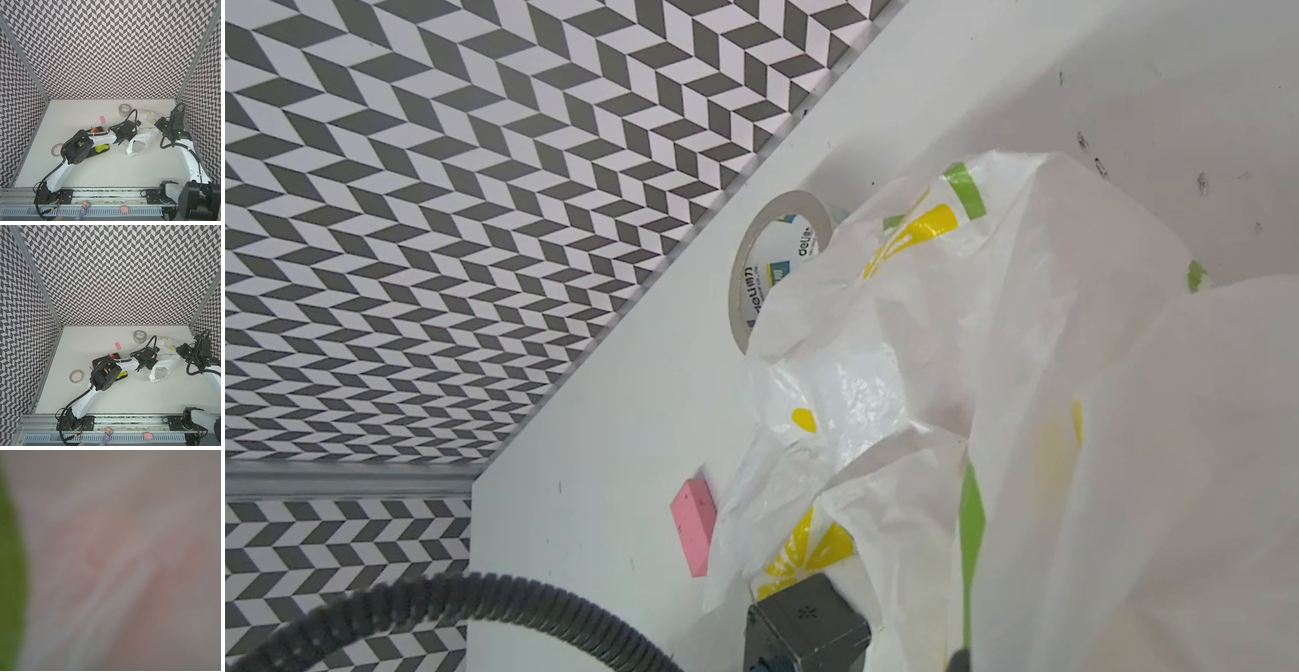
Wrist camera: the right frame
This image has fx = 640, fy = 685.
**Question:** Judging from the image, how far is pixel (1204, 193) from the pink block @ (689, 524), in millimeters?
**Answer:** 403 mm

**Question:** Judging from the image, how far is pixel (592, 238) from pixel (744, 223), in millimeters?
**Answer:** 155 mm

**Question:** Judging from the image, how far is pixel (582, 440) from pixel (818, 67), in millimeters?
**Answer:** 404 mm

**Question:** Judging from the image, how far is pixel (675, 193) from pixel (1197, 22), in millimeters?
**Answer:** 418 mm

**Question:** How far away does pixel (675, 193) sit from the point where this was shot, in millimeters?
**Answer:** 570 mm

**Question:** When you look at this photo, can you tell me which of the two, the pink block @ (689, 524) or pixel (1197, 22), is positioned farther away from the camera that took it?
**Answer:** the pink block @ (689, 524)

